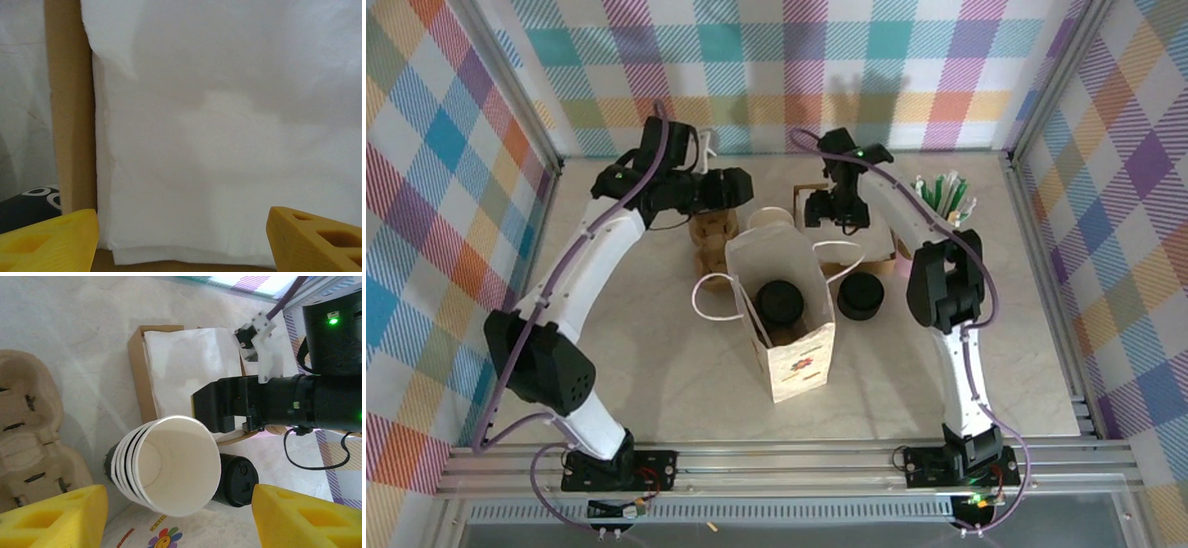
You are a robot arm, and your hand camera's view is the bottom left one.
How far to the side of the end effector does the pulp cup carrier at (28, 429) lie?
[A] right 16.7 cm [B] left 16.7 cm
B
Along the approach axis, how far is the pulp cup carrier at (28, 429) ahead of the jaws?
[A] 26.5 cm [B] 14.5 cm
B
